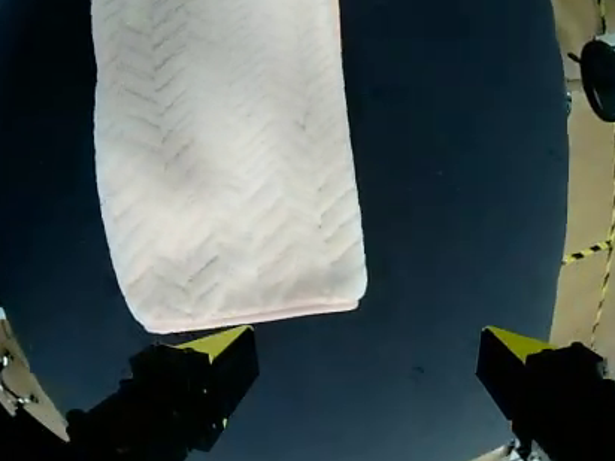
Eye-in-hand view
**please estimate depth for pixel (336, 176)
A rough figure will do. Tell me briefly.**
Somewhere near 9 in.

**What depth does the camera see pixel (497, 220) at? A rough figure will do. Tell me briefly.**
Somewhere near 10 in.

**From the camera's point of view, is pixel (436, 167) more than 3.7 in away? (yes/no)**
yes

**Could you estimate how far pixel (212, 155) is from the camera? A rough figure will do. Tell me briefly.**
About 8 in from the camera.

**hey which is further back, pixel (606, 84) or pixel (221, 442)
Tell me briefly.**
Pixel (606, 84) is deeper.

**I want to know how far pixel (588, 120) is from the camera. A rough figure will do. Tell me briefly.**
That's 37 in.

